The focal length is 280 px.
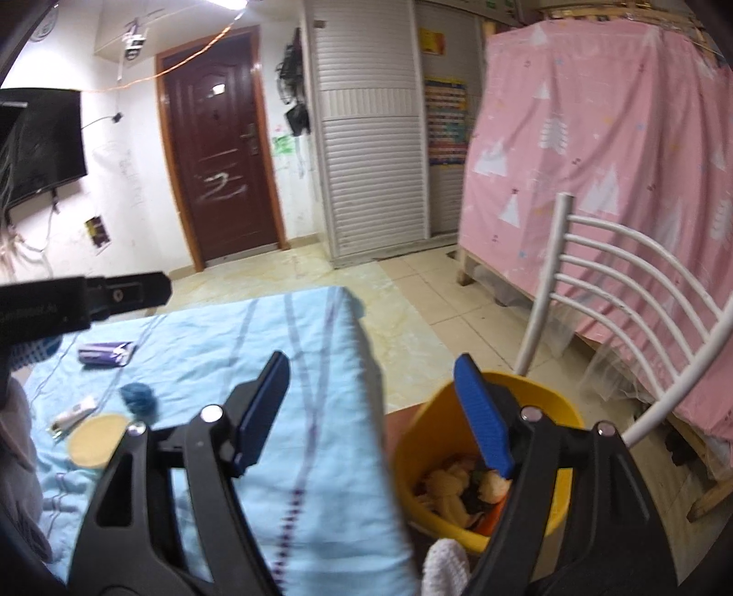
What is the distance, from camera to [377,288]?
1766mm

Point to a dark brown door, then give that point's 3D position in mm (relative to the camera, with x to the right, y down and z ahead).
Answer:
(220,147), at (-1238, -1161, 1864)

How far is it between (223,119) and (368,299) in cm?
186.8

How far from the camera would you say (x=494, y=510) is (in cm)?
32.1

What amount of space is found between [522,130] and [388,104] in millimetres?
930

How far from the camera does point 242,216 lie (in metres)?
2.21

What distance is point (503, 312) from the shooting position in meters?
1.45

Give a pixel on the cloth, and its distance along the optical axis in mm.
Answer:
(316, 435), 177 mm

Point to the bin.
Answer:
(424, 451)

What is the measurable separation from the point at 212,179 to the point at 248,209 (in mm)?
426

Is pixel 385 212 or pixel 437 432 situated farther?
pixel 385 212

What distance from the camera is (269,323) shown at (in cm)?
28.9

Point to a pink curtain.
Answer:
(608,119)

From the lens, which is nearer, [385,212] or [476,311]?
[476,311]

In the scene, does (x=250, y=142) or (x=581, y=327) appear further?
(x=250, y=142)

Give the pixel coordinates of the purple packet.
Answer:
(106, 352)

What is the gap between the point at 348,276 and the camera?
1922 millimetres

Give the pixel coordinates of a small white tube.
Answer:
(73,415)

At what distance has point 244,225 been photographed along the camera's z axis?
225.2 cm

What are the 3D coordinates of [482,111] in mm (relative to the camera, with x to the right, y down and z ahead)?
(596, -946, 1205)

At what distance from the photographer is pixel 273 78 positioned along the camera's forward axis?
1678 mm

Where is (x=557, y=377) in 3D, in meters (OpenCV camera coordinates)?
(0.824, 0.390, 1.007)

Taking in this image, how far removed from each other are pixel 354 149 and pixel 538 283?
1328mm
